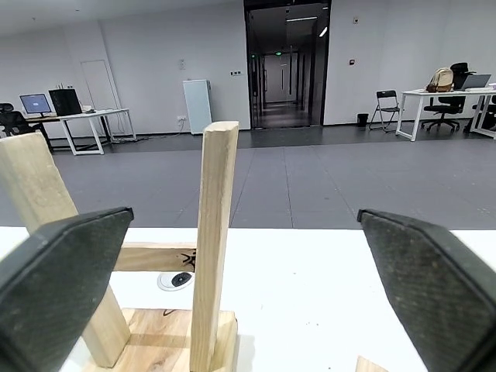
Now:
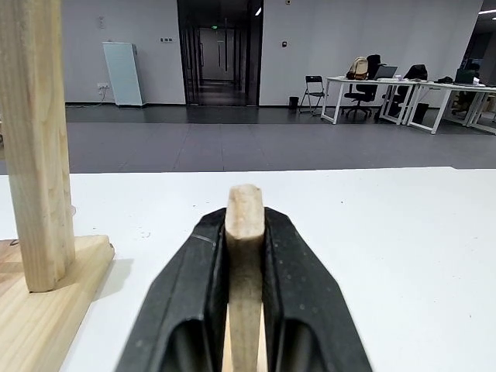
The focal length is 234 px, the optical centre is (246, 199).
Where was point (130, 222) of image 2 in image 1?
[248, 300]
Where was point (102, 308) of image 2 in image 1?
out of view
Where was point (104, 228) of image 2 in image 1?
[228, 304]
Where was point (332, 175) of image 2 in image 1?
hidden
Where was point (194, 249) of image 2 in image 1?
on the gripper
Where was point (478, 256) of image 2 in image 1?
out of view
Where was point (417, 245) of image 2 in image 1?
out of view
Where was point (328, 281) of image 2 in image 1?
on the gripper
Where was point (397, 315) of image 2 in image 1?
out of view
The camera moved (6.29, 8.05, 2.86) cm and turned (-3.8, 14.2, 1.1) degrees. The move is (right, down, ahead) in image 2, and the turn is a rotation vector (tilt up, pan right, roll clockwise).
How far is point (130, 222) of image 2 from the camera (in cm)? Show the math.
Match in image 1: (248, 300)
Lens distortion: small
With the camera's turn undone = (248, 300) rotated by (3.8, -14.2, -1.1) degrees = (191, 285)
Shift in y = 285 − 222 = 63 px
Pixels from centre = 285 − 199 = 86 px
Depth = (focal length × move down − pixels from centre × move ahead) ÷ shift = (234 × 8.05 − 86 × 2.86) ÷ 63 = (1883.7 − 245.96) ÷ 63 = 1637.74 ÷ 63 = 26.0 cm
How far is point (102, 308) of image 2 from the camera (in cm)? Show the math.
Match in image 1: out of view, so can't triangulate
Depth by eye ≈ 16.6 cm
